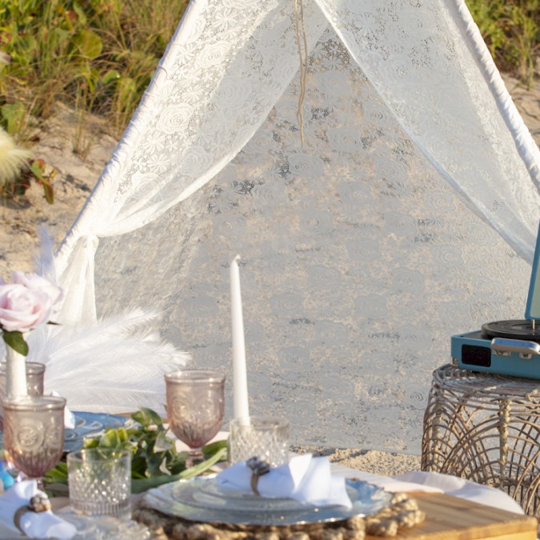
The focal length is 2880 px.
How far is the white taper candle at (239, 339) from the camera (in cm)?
421.4
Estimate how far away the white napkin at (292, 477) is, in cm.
402.7
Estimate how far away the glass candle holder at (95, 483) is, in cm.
398.8
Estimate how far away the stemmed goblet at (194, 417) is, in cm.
419.8
